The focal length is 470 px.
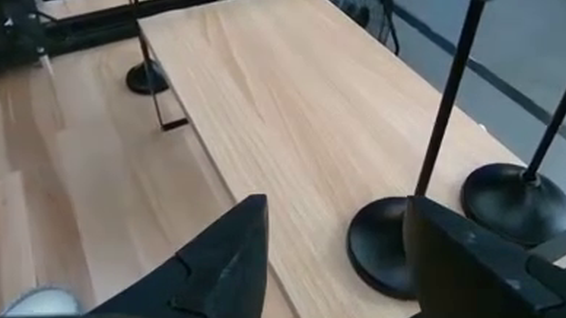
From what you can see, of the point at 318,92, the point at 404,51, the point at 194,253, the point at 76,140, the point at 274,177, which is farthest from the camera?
the point at 404,51

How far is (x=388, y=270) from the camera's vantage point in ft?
0.88

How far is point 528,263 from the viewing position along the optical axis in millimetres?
71

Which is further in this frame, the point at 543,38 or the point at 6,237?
the point at 543,38

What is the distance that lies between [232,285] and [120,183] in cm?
49.0

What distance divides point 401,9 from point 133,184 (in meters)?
2.34

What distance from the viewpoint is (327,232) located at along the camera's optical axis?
30.0 cm

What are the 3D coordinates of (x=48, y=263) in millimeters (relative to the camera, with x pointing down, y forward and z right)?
(98, 459, -221)

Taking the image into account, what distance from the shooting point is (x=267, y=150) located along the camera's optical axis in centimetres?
35.1

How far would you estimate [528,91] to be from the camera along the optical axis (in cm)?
204.4

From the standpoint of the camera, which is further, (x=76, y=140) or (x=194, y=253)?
(x=76, y=140)

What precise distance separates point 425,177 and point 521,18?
2676 mm

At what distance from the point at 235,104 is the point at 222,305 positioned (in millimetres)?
332

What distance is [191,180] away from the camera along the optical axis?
1.745ft

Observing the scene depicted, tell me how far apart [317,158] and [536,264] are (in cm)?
27.5

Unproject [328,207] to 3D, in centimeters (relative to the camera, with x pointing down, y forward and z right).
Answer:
(3.2, 31.3, 3.0)

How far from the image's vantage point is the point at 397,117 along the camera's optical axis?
0.38 m

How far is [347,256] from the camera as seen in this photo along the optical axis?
0.29 m

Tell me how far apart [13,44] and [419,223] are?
2.379 feet

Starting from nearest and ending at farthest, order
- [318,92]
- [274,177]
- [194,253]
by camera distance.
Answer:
[194,253] → [274,177] → [318,92]

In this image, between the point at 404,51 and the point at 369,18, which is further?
the point at 404,51

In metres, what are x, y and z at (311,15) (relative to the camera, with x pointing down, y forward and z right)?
(-0.152, 0.492, 0.030)

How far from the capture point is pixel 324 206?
1.029 ft
